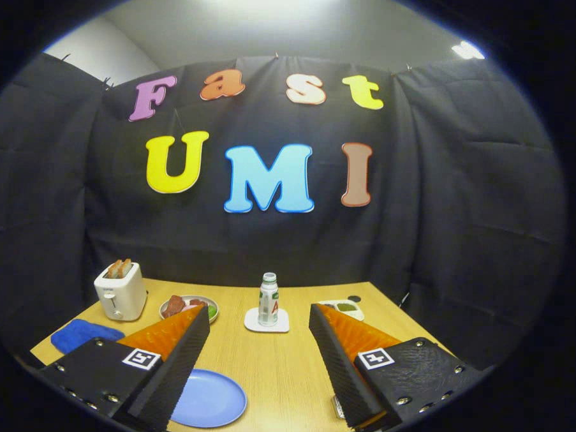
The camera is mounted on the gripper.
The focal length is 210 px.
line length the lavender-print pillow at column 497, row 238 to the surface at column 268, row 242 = Not in this picture
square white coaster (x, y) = column 283, row 323
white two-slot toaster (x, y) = column 121, row 290
